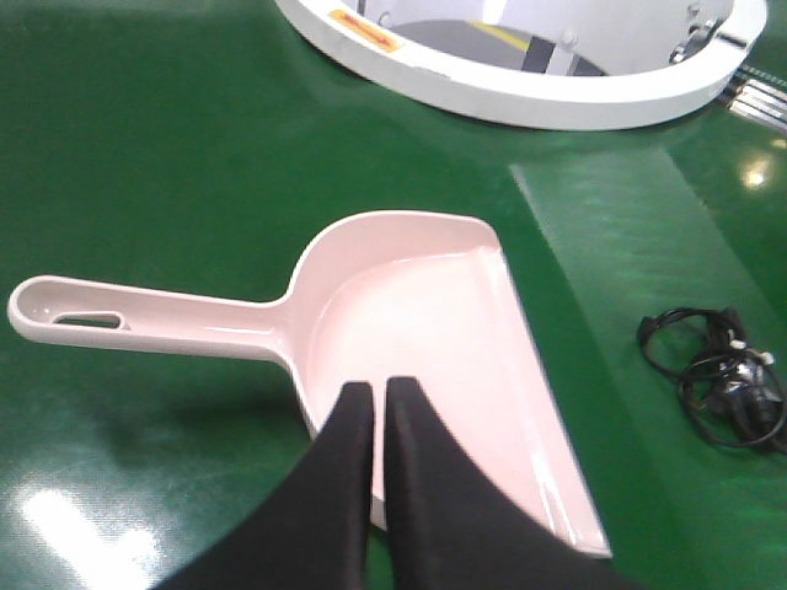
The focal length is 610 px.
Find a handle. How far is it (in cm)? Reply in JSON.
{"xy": [55, 310], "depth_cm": 28.3}
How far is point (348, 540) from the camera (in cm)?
6.8
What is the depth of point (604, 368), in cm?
40.2
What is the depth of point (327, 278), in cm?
38.9
